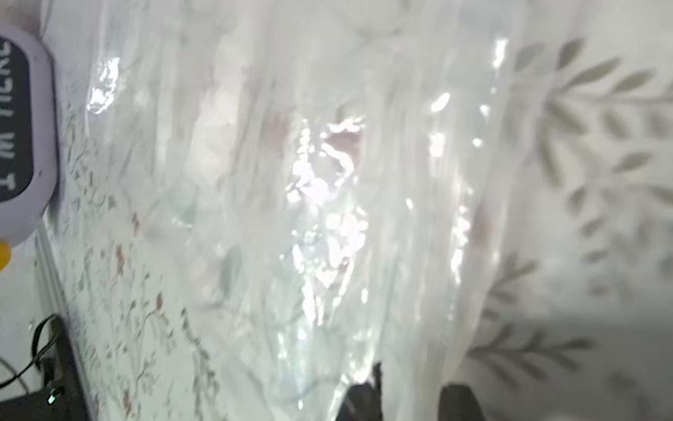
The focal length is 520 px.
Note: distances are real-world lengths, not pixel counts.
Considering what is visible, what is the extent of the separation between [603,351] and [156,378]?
0.256 meters

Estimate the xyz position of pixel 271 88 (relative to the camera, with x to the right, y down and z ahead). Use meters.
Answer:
(-0.020, -0.038, 0.168)

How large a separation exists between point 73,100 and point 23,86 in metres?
0.111

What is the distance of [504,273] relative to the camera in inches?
3.75

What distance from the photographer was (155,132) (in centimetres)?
27.8

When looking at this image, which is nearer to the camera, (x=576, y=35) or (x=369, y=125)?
(x=576, y=35)

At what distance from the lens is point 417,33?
109 millimetres

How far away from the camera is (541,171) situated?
0.283 ft

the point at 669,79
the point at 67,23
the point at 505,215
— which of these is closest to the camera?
the point at 669,79

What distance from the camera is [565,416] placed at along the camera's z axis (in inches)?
3.47

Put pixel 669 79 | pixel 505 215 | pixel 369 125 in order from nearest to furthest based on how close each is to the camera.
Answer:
pixel 669 79 < pixel 505 215 < pixel 369 125

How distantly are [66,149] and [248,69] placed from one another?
1.272ft

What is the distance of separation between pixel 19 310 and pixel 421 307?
78.1 cm

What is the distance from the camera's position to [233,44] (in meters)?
0.190

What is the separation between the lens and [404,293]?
0.120 meters

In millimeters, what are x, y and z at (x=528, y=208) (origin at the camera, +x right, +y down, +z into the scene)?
(34, -1, 89)

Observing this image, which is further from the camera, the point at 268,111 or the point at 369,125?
the point at 268,111

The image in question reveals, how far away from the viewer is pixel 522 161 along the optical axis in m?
0.089

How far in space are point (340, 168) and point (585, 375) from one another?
76mm

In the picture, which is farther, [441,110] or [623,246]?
[441,110]

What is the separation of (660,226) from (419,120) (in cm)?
5.4

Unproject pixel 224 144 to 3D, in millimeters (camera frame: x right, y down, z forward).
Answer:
(-41, -25, 202)

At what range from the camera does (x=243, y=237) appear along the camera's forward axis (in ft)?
0.636
